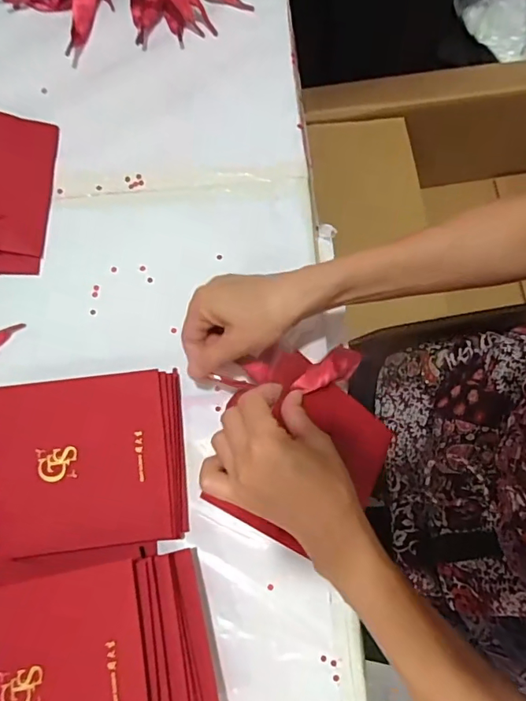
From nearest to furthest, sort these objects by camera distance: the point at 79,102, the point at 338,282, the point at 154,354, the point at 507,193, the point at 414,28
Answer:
1. the point at 338,282
2. the point at 154,354
3. the point at 79,102
4. the point at 507,193
5. the point at 414,28

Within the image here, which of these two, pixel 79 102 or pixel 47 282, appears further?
pixel 79 102

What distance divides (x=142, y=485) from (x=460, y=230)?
327mm

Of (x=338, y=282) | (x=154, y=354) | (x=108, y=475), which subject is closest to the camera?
(x=338, y=282)

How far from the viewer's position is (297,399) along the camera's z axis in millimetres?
384

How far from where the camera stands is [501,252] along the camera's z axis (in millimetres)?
373

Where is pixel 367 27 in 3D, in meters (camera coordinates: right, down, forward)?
(0.234, -0.689, 1.095)

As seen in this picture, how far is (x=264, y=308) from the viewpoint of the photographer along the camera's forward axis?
37.4 centimetres

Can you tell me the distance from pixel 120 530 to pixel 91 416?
0.321 feet

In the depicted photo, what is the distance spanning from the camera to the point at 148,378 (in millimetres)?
431

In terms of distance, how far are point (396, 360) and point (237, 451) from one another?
0.907ft

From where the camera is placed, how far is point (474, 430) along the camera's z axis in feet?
1.36

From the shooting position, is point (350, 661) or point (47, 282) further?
point (47, 282)

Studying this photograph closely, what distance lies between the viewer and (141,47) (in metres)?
0.55

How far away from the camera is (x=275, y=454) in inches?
12.42

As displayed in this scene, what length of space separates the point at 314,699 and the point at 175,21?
669 millimetres

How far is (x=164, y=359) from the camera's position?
0.47 m

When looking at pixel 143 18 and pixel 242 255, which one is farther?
pixel 143 18

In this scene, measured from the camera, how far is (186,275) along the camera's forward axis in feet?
1.60

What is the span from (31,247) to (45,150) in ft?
0.35

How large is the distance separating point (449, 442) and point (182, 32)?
50.1 centimetres

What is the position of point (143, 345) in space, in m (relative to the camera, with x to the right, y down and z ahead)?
(-0.110, -0.001, 0.480)

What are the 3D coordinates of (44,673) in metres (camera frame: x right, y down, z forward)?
(-0.149, 0.225, 0.336)
